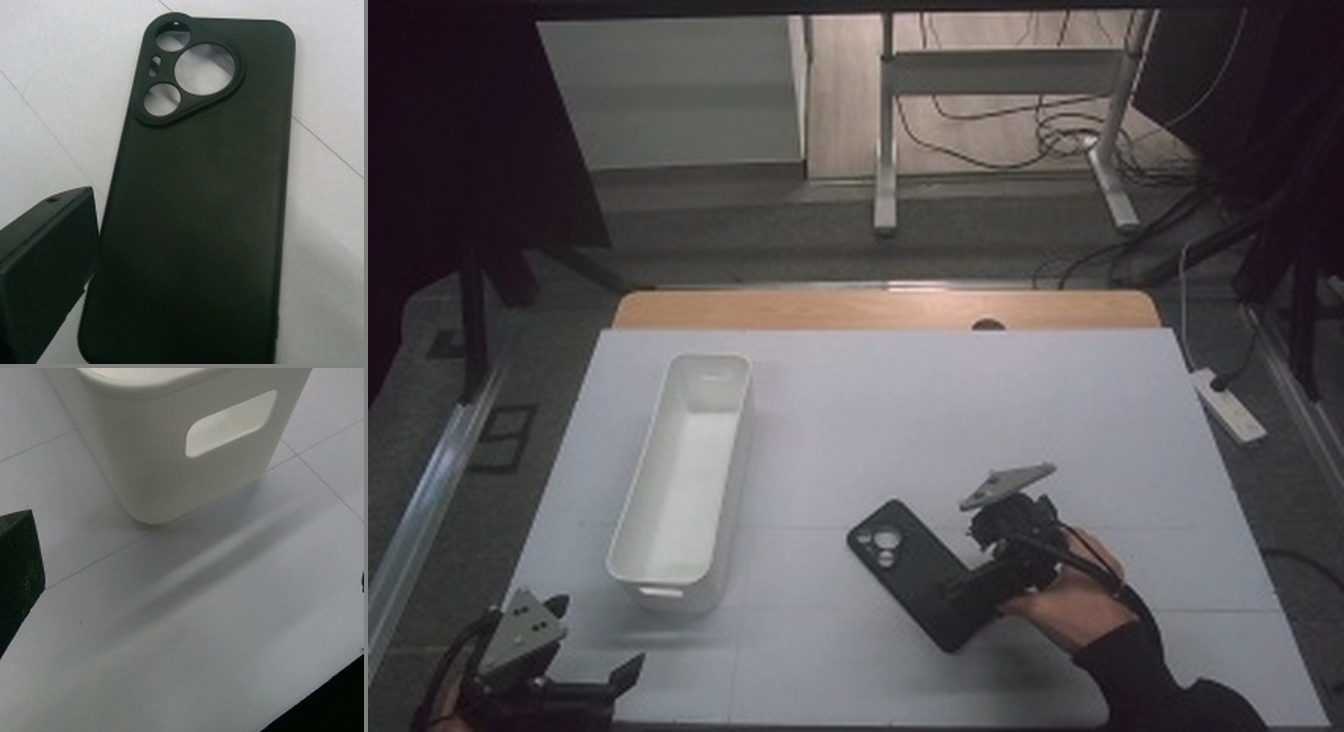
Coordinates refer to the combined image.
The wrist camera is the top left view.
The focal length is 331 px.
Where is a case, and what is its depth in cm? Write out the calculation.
Position in the image: (205, 197)
Edges: (112, 186), (284, 197)
Size in pixels = √((284 - 112)² + (197 - 186)²) = 172 px
Real size ≈ 7.7 cm
Distance = focal length × real size / size in pixels = 331 × 7.7 / 172 = 14.8 cm
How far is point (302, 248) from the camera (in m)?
0.142
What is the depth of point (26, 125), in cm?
17.0
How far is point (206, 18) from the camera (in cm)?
17.1
